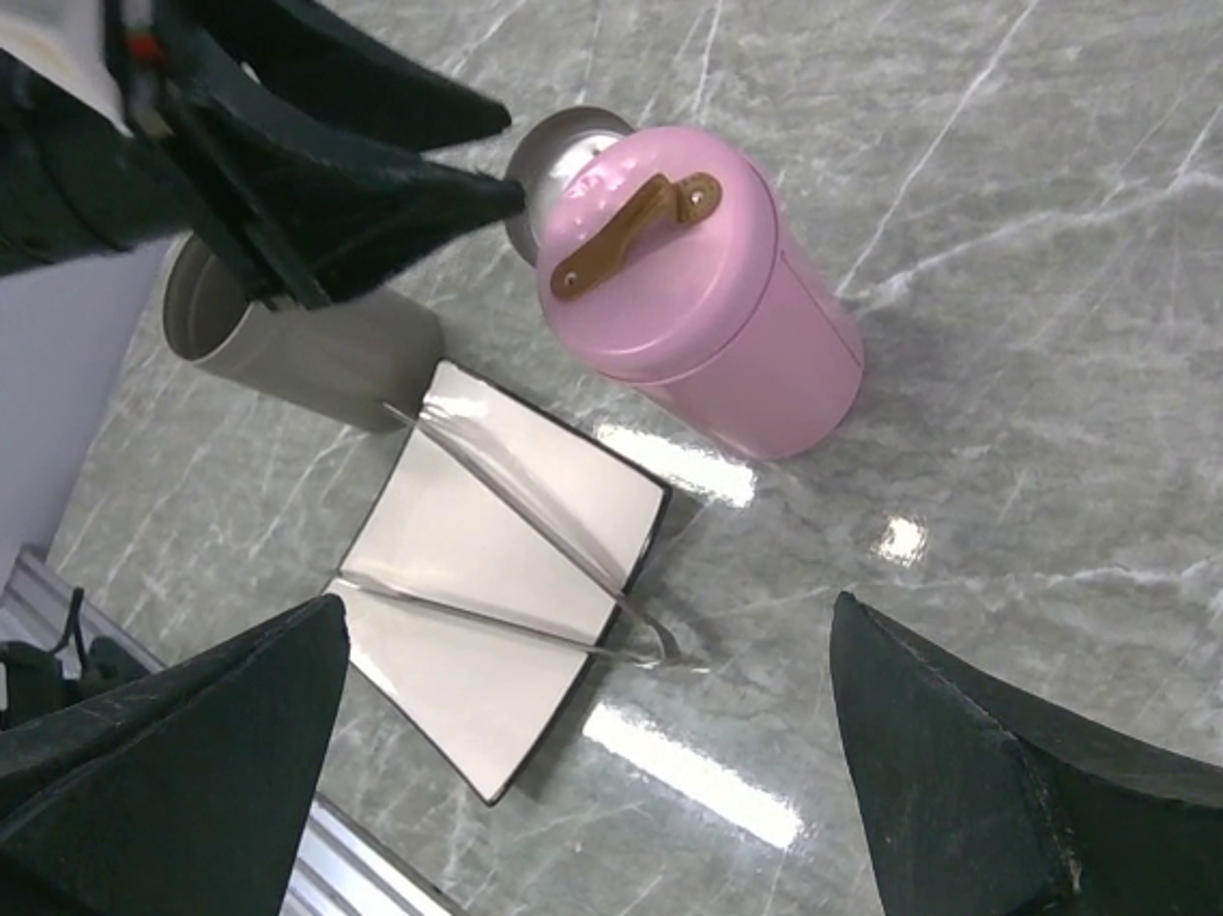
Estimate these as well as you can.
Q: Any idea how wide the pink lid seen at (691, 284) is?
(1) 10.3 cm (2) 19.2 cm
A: (1) 10.3 cm
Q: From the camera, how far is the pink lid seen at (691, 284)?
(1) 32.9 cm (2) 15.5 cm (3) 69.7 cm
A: (1) 32.9 cm
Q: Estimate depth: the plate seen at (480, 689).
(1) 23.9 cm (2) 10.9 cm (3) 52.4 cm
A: (3) 52.4 cm
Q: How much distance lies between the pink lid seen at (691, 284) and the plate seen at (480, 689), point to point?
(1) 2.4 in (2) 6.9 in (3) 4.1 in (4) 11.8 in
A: (4) 11.8 in
